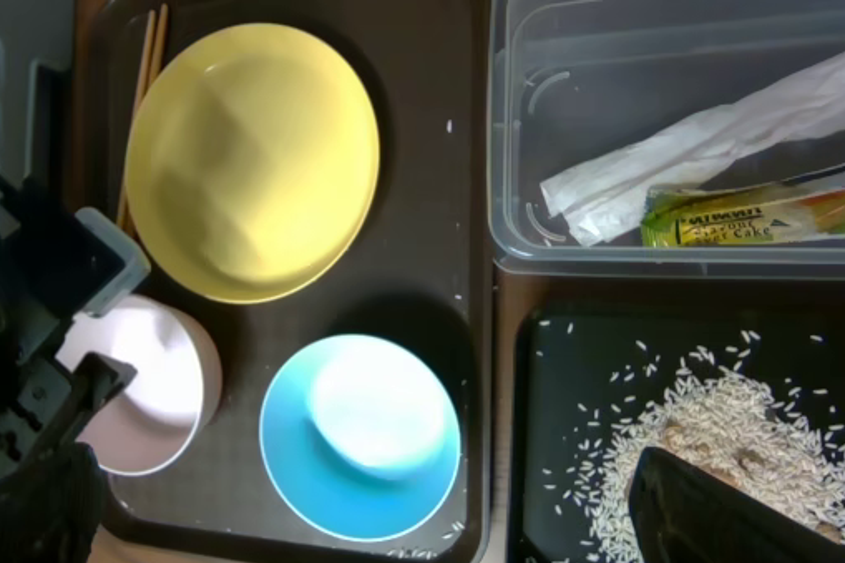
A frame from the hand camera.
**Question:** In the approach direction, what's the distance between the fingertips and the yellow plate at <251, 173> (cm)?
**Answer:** 30.5 centimeters

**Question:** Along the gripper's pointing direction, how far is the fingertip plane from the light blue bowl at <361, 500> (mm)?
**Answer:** 183 millimeters

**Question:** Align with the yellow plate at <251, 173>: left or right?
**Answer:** Left

